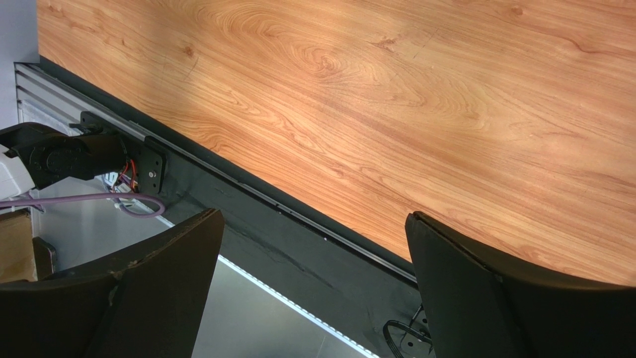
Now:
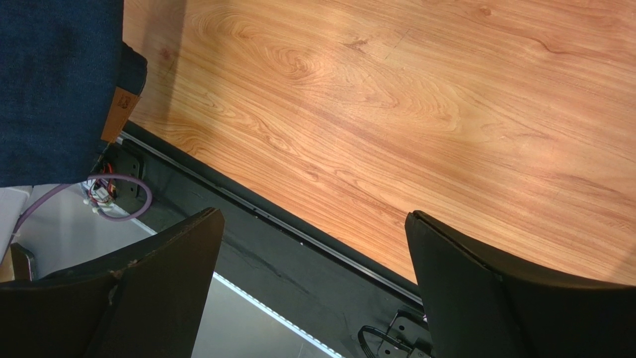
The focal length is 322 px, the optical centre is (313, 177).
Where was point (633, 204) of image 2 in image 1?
out of view
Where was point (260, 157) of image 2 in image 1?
[284, 154]
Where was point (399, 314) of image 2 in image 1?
[422, 308]
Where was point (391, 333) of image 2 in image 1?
[414, 326]
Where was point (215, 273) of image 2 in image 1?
[238, 268]
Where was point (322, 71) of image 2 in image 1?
[349, 69]
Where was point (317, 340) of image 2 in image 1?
[339, 332]
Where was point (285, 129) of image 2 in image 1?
[311, 127]
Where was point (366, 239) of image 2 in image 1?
[391, 234]
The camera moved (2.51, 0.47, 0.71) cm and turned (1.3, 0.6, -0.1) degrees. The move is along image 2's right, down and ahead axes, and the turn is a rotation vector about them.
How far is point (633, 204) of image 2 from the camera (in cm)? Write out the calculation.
Same point in image 1: out of view, so can't triangulate
Depth ≈ 25.3 cm
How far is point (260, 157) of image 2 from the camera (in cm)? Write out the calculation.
Same point in image 1: (284, 154)
Lens distortion: small
Corrected for the turn = (284, 154) rotated by (-1.3, -0.6, 0.1) degrees = (281, 161)
Shift in x = 281 - 260 = 21 px
Pixels from centre = 281 - 313 = -32 px
Depth = (focal length · move right - pixels from centre · move ahead) / shift = (322 · 2.51 - (-32) · 0.71) / 21 = (808.22 - (-22.72)) / 21 = 830.94 / 21 = 39.6 cm
